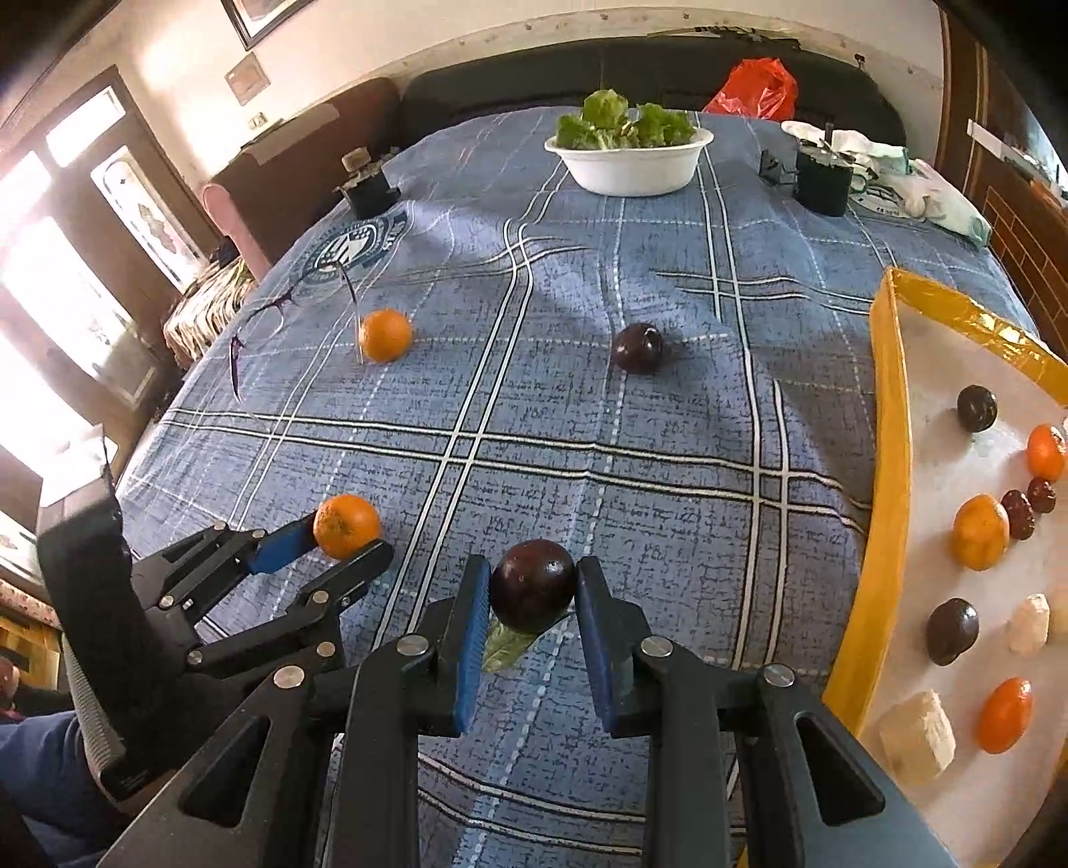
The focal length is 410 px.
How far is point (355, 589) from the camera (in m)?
0.16
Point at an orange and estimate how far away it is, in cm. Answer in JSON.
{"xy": [346, 523], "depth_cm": 17.9}
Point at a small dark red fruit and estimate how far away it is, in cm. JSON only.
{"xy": [535, 577], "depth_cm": 11.0}
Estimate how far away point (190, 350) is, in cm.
178.7
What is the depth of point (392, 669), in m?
0.07
